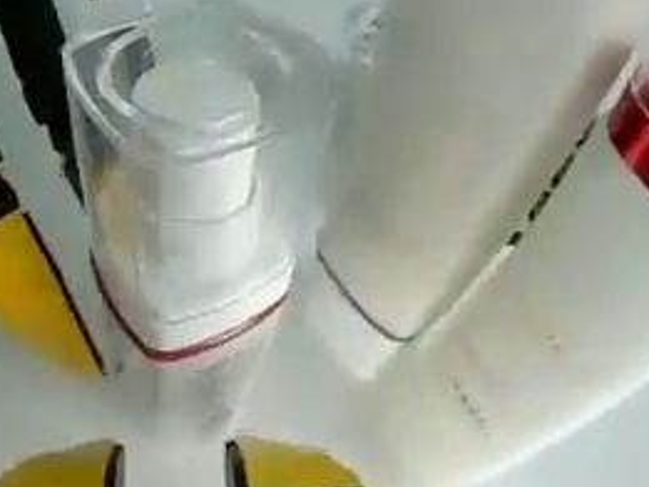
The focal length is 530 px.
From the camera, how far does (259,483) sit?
94mm

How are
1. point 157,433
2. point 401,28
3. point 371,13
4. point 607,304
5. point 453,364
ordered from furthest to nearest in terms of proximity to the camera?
1. point 371,13
2. point 157,433
3. point 453,364
4. point 401,28
5. point 607,304

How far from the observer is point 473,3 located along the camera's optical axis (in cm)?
8.5

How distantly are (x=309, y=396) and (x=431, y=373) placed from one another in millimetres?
49

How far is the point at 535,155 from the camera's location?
0.302 feet

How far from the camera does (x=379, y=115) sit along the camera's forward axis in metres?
0.116

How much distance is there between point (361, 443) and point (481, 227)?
84mm

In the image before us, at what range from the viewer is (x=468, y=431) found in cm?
12.1

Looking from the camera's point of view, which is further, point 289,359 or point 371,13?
point 371,13

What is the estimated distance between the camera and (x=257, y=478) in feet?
0.312

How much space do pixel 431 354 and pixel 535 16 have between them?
8.4 cm

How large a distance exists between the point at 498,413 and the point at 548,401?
1.5cm

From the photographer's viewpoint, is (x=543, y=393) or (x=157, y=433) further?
(x=157, y=433)

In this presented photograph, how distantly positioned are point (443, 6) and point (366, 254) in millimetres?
66

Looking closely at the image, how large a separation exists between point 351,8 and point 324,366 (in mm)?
254

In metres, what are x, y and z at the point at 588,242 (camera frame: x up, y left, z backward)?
(0.000, -0.045, -0.080)

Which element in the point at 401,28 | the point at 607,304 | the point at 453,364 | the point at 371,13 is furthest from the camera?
the point at 371,13

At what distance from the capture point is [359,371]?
0.567ft

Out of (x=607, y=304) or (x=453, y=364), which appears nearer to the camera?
(x=607, y=304)

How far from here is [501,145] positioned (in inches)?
3.77

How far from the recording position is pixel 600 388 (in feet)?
0.293

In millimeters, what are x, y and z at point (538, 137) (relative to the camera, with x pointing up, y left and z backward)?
(18, -40, -90)

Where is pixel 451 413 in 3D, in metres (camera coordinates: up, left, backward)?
(-0.042, -0.033, -0.125)
